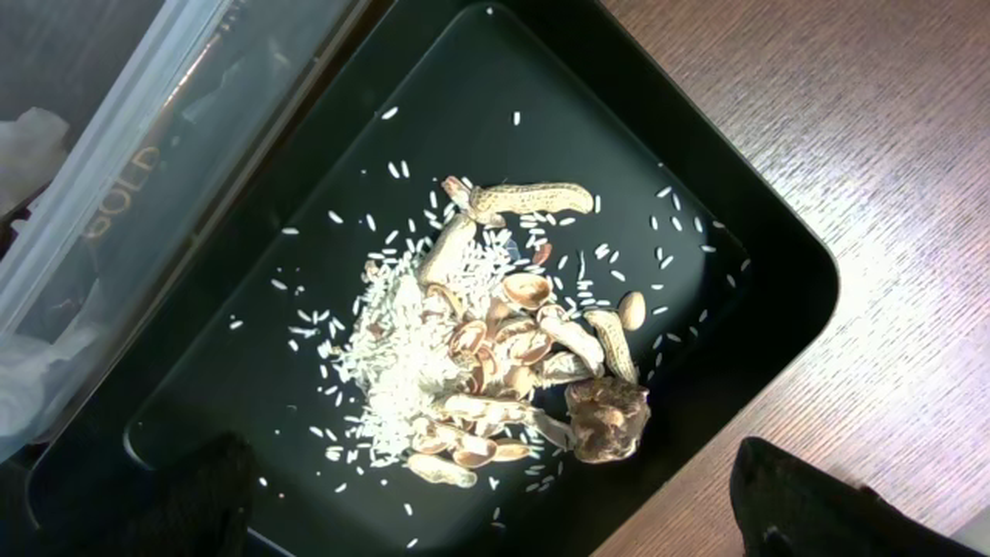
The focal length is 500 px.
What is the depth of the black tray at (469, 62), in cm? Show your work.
Actual size ≈ 19.5 cm
Opposite edges: (241, 203), (633, 511)
Size in pixels = √((633 - 241)² + (511 - 203)²) = 499 px
Distance = focal length × actual size / size in pixels = 500 × 19.5 / 499 = 19.5 cm
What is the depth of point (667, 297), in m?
0.22
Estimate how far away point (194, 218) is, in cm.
18.2
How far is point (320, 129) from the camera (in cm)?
19.1
